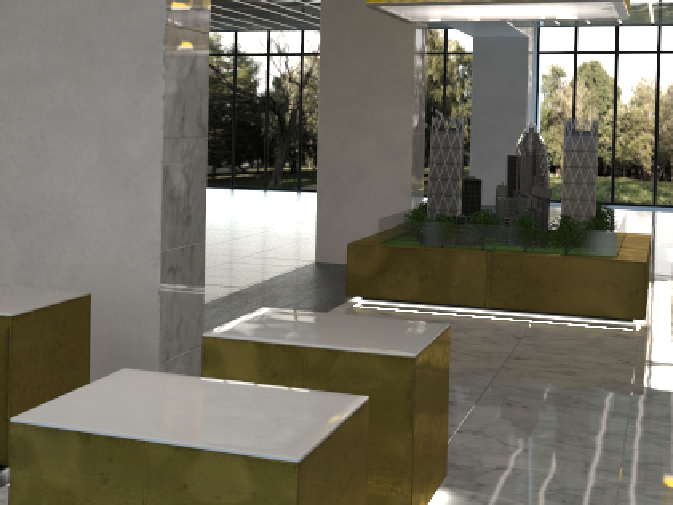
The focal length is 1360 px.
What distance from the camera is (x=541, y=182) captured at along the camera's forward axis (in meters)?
22.2

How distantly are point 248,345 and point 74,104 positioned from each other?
4.21 meters

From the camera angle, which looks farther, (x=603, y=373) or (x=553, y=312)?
(x=553, y=312)

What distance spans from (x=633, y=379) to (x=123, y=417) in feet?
33.0

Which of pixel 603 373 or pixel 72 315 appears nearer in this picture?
pixel 72 315

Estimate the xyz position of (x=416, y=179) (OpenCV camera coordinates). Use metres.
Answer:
(1.33, -1.32, 26.25)

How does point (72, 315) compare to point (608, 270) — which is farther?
point (608, 270)

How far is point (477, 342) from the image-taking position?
17484 millimetres

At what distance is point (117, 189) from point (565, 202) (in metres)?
11.1

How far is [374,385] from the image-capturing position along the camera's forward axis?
29.1ft

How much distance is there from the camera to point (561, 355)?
55.6ft

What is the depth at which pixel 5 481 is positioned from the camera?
9385 millimetres

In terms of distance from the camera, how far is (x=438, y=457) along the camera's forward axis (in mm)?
9976

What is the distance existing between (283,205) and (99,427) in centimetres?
3729

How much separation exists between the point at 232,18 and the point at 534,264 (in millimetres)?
27660

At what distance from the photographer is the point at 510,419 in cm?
1309

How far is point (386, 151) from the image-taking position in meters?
25.8

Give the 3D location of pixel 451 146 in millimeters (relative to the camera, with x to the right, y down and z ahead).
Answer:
(1634, -1625, 22351)

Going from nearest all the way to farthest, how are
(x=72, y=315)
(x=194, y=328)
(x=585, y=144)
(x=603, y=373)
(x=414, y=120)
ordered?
(x=72, y=315) < (x=194, y=328) < (x=603, y=373) < (x=585, y=144) < (x=414, y=120)

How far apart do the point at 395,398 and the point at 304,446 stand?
2770mm

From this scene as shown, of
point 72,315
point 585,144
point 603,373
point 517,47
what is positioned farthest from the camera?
point 517,47

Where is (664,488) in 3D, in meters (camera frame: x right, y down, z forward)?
(2.13, 1.62, 11.08)

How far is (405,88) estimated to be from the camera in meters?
25.6
